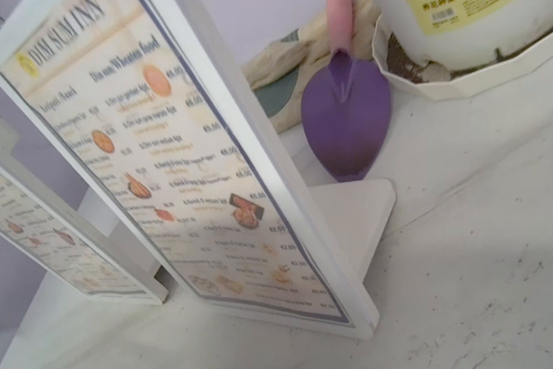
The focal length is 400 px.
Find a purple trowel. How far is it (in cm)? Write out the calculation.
Position in the image: (346, 104)
Opposite edges: (314, 75), (390, 93)
Size in the image = √((390 - 314)² + (93 - 75)²) = 78 px
True size ≈ 6.3 cm
Distance from the camera = focal length × true size / size in the image = 400 × 6.3 / 78 = 32.3 cm
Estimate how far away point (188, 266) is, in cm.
29.6
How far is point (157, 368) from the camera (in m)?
0.357
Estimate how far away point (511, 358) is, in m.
0.193
